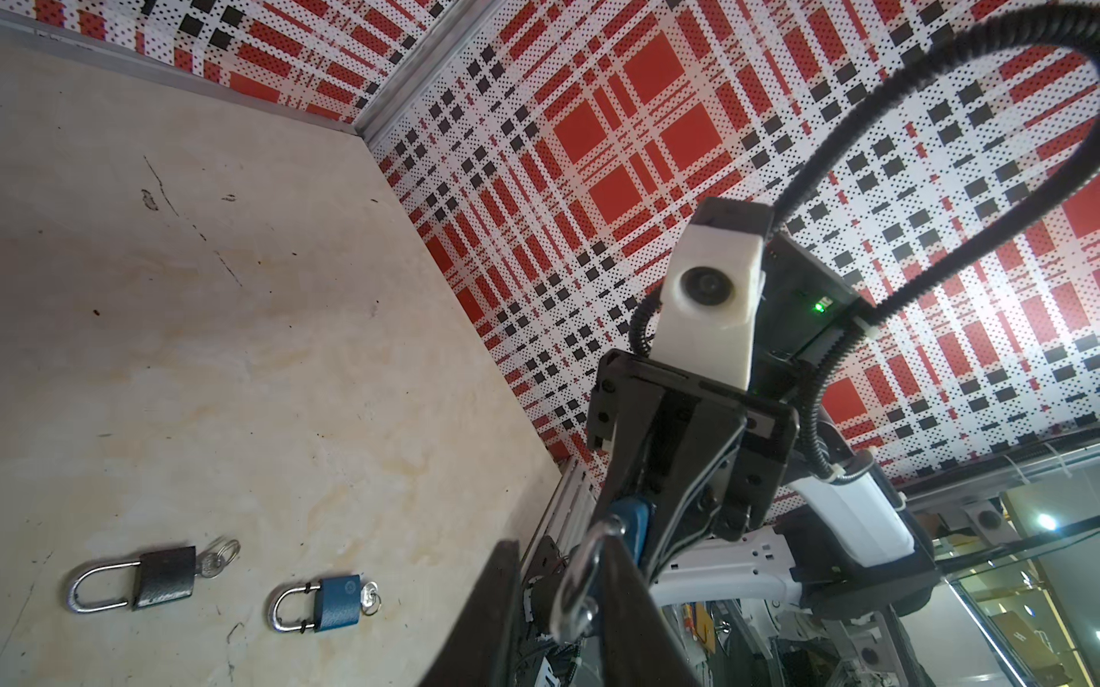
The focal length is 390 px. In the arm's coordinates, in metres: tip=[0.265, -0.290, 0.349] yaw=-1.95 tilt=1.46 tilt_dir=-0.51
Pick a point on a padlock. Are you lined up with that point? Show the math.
Padlock: pixel (345, 597)
Spot straight below the gripper: below the picture
Gap right in the picture ≈ 0.093 m
Gap up in the picture ≈ 0.108 m
Picture right, in the arm's axes = (cos(yaw), sin(yaw)) = (cos(-1.95), sin(-1.95)) = (-0.370, -0.929)
Picture up, in the arm's axes = (-sin(yaw), cos(yaw)) = (0.929, -0.370)
Move = gap right × picture right + gap up × picture up = 0.093 × (-0.370, -0.929) + 0.108 × (0.929, -0.370) = (0.066, -0.126) m
Target = tip + move = (0.265, -0.290) + (0.066, -0.126) = (0.331, -0.416) m
Length of the move = √(0.066² + (-0.126)²) = 0.142 m
Lined up (within 0.02 m)? 0.142 ≥ 0.02, so no
